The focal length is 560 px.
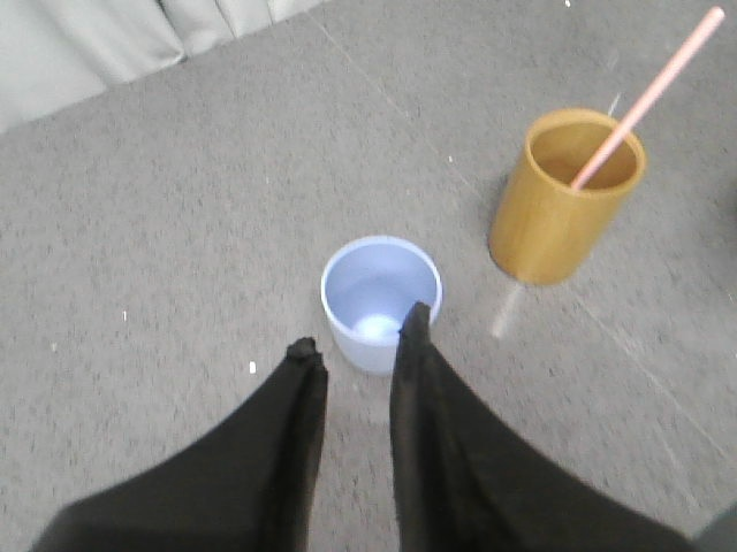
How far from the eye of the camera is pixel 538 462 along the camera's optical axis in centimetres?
7.5

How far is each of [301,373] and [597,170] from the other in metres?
0.378

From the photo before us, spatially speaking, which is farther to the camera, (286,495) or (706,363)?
(706,363)

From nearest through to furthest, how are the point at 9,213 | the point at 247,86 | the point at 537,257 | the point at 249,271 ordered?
the point at 537,257 → the point at 249,271 → the point at 9,213 → the point at 247,86

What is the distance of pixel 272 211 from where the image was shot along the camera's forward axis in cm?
52.6

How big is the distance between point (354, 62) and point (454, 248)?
26.0 centimetres

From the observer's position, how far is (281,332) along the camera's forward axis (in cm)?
46.2

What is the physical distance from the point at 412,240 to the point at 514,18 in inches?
13.13

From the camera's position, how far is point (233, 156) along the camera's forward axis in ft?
1.834

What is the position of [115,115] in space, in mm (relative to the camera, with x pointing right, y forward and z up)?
(-262, 587, 139)

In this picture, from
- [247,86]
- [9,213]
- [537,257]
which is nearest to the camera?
[537,257]

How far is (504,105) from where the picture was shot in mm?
593

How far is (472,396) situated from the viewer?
0.094 meters

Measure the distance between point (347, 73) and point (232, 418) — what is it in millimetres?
579

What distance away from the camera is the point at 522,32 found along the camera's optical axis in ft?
2.140

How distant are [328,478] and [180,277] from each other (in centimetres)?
21.2

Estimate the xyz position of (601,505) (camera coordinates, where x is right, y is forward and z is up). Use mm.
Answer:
(27, 66, -30)

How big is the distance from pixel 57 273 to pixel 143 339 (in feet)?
0.351

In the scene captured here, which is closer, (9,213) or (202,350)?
(202,350)

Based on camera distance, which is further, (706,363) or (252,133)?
(252,133)

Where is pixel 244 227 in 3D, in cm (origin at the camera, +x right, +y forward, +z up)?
(-11.4, 51.6, 2.1)

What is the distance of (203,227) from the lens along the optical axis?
0.516 m

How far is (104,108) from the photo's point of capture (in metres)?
0.592
